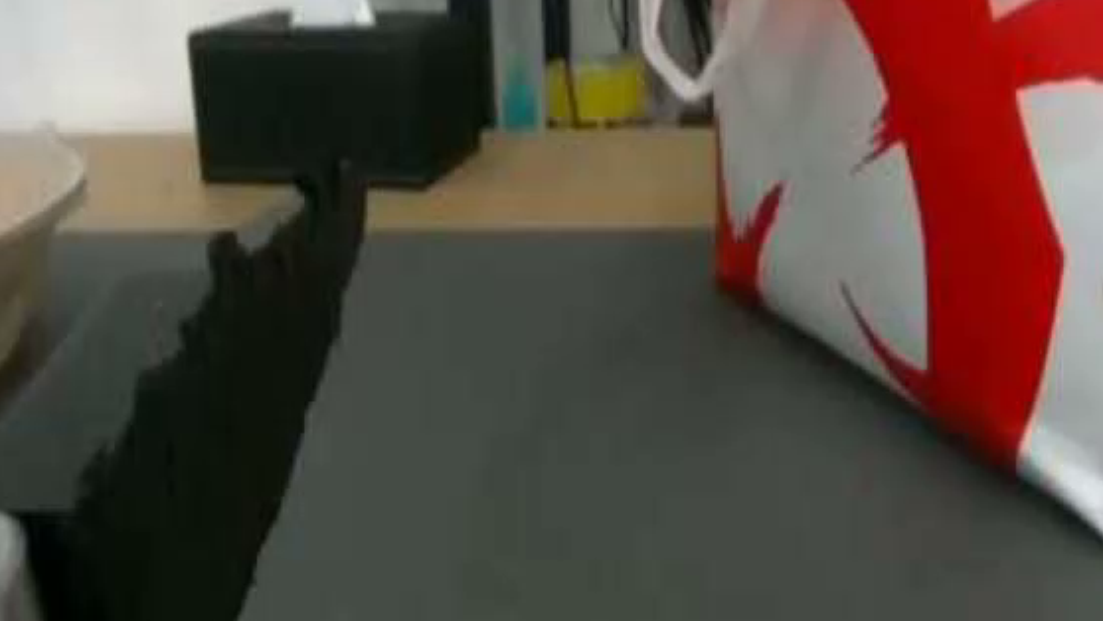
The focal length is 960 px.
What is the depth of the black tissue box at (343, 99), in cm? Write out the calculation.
Actual size ≈ 23.1 cm
Opposite edges: (194, 99), (483, 99)
Apparent size = 483 − 194 = 289 px
Distance from the camera = focal length × actual size / apparent size = 960 × 23.1 / 289 = 76.7 cm
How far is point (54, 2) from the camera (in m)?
0.942
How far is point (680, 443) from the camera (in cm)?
43.5
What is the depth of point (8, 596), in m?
0.068
